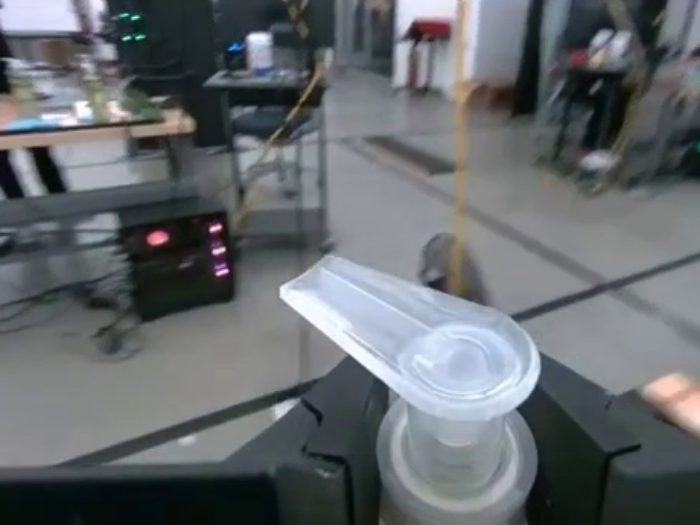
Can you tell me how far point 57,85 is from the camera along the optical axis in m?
2.50

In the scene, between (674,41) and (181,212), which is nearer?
(181,212)

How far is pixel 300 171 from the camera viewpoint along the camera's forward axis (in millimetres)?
4107

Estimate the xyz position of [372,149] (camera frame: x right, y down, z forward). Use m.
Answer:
(0.239, -1.187, 5.216)

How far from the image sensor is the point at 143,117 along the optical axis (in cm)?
230.4

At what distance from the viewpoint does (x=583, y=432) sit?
6.2 centimetres

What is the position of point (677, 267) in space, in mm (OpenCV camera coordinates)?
(2116, 29, 3006)

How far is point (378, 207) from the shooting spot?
12.486ft

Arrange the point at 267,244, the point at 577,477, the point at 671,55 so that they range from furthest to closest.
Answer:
the point at 671,55
the point at 267,244
the point at 577,477

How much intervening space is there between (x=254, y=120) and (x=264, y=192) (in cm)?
101.3

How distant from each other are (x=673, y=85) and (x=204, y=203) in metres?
4.16

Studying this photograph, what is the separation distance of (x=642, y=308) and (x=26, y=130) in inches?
121.30

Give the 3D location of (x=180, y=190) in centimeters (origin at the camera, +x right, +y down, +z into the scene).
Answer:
(-81.0, -34.3, 243.6)

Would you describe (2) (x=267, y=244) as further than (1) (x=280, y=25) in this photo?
Yes

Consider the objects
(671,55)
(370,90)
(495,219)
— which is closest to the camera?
(495,219)

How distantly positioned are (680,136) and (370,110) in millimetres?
3720

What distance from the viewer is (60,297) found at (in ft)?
8.55

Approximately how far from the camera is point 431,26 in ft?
20.60

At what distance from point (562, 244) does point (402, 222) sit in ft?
3.68

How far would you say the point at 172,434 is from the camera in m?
1.78

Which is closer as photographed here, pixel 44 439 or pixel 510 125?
pixel 44 439

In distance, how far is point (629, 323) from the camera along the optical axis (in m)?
2.44

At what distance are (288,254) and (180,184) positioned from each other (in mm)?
857
